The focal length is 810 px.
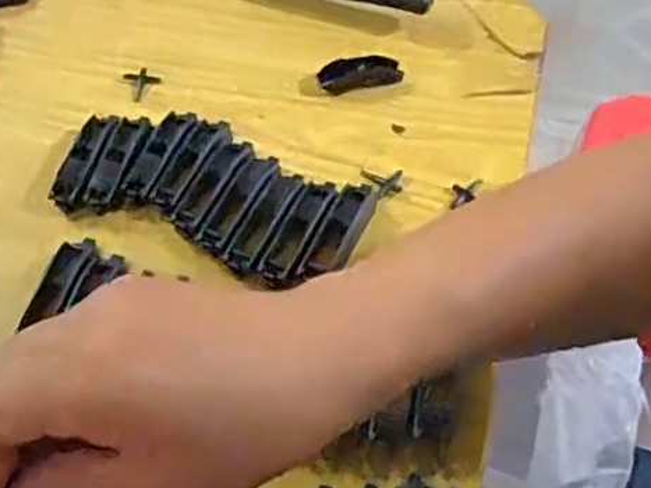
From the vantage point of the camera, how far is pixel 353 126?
1.549 ft

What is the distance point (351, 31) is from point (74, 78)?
0.594 ft

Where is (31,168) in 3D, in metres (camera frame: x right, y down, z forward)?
(-0.170, -0.044, 0.451)

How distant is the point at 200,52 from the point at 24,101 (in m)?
0.12

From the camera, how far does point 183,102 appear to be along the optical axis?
482 millimetres

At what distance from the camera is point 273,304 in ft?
0.86

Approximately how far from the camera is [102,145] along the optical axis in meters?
0.43

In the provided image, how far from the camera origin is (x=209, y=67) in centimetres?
50.4

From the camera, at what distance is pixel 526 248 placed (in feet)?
0.98

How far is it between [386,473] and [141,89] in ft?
0.91

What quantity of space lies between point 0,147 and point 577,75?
1758mm

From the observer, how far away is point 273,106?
482 mm

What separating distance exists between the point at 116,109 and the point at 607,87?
5.603ft

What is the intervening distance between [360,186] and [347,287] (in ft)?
0.56

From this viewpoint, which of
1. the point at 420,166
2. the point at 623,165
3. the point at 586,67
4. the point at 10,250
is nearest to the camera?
the point at 623,165

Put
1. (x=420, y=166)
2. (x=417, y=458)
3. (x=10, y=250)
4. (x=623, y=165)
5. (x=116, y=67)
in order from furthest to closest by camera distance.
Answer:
1. (x=116, y=67)
2. (x=420, y=166)
3. (x=10, y=250)
4. (x=417, y=458)
5. (x=623, y=165)

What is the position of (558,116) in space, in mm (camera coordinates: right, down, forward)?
(427, -237, 1531)

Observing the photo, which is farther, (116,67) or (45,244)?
(116,67)

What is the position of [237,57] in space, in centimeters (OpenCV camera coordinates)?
(-5.6, -11.9, 50.9)

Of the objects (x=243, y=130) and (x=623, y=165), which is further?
(x=243, y=130)

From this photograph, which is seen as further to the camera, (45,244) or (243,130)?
(243,130)

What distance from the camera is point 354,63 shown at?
49.0cm

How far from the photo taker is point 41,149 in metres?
0.46
